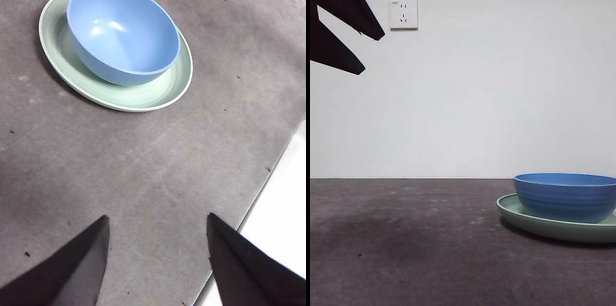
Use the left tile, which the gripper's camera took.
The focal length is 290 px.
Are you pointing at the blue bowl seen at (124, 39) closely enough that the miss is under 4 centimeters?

No

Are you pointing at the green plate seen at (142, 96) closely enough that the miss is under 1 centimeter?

No

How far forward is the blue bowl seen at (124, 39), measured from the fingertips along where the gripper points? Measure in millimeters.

Close to 326 millimeters.

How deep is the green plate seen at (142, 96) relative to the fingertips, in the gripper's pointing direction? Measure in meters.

Looks like 0.275 meters.

